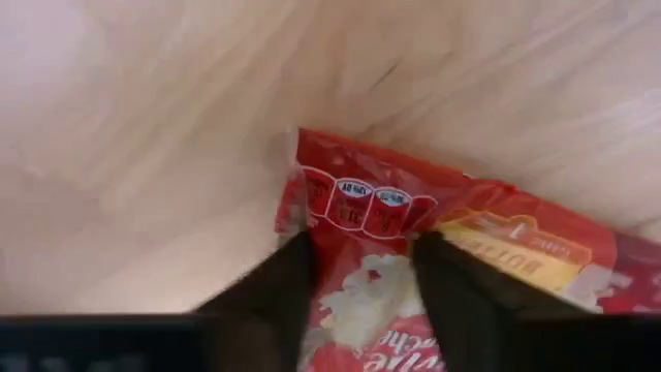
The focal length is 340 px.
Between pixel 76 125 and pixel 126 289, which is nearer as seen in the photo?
pixel 76 125

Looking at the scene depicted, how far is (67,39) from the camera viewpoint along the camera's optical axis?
6.3cm

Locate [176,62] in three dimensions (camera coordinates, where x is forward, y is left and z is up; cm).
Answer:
(6.7, 3.2, 2.6)

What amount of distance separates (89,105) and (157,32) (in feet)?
0.075

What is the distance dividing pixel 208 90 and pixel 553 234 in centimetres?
10.6

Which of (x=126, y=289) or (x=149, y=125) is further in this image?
(x=126, y=289)

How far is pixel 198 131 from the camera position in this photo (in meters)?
0.077

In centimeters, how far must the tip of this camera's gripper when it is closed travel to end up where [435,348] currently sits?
4.6

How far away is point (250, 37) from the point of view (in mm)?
67

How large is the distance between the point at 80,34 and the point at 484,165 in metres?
0.098

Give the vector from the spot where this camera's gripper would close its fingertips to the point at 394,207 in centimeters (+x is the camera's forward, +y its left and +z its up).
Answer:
(-2.0, -0.6, 1.4)

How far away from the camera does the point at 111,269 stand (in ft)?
0.325

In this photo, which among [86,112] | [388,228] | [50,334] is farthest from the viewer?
[388,228]

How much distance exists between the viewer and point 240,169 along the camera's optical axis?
0.084 metres

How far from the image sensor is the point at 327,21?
66 millimetres

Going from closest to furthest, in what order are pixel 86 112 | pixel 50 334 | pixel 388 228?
pixel 50 334, pixel 86 112, pixel 388 228

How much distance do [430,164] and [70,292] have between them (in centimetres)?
11.5

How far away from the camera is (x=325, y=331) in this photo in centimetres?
10.7

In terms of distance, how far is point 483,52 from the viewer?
0.242ft

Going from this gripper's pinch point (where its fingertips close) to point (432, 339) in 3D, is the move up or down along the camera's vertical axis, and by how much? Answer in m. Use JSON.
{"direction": "down", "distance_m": 0.033}

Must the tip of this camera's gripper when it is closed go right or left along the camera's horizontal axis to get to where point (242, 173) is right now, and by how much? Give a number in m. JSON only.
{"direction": "left", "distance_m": 0.033}

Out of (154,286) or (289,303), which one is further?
(154,286)

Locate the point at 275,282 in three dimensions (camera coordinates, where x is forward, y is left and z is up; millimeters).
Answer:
(70, 12, -19)

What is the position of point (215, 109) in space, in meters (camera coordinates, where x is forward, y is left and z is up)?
(0.074, 0.026, 0.018)

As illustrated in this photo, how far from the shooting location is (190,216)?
9.1 centimetres

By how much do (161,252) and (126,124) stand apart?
0.041m

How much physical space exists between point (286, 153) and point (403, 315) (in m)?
0.066
